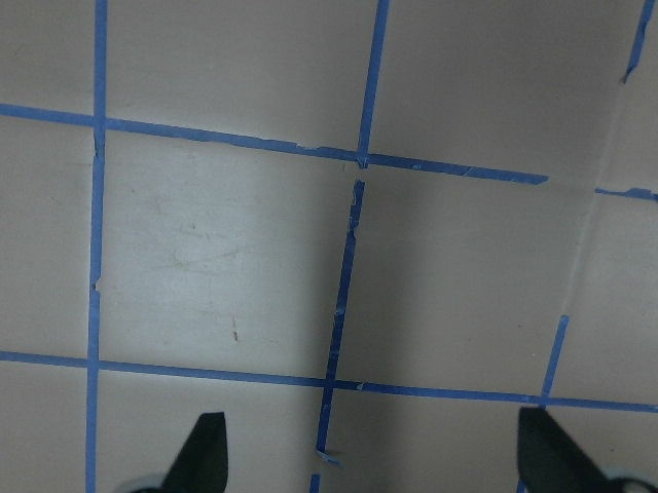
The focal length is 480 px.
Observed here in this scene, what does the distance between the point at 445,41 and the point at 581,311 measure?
31.3cm

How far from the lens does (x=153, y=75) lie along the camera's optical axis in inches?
16.64

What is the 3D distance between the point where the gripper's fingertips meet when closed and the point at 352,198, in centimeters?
32.0

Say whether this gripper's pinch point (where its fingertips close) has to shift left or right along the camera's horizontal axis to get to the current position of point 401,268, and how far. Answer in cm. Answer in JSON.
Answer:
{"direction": "right", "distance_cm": 5.8}

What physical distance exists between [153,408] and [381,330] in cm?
25.3

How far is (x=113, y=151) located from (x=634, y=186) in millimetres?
508

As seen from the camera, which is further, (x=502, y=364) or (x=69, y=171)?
(x=502, y=364)

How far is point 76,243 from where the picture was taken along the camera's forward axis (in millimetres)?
453

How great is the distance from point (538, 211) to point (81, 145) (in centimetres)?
44.0

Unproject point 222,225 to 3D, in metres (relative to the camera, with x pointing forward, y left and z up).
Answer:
(0.459, 0.105, 0.022)

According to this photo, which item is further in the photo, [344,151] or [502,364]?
[502,364]

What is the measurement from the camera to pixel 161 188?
0.447m

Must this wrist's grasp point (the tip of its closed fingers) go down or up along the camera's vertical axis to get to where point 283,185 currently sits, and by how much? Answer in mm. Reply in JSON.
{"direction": "up", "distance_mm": 118}

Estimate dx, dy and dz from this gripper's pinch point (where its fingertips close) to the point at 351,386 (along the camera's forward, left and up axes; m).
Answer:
(0.350, -0.008, -0.091)

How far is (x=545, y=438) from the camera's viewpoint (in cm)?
12.6

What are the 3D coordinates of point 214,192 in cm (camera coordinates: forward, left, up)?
(45.1, 11.1, 5.3)

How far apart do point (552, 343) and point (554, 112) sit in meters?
0.242

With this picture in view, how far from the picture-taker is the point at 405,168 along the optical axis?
459 mm

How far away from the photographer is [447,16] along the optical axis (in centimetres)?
42.9

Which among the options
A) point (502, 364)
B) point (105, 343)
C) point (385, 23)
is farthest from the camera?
point (502, 364)

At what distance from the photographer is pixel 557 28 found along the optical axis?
0.438 meters

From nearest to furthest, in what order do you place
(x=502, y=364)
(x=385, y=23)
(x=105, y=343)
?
(x=385, y=23) < (x=105, y=343) < (x=502, y=364)

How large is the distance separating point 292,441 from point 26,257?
0.327m

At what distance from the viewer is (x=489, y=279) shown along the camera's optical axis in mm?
493

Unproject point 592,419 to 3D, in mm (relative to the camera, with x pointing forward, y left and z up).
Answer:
(544, -298, -196)

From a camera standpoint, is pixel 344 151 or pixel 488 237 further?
pixel 488 237

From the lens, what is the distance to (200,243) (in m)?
0.462
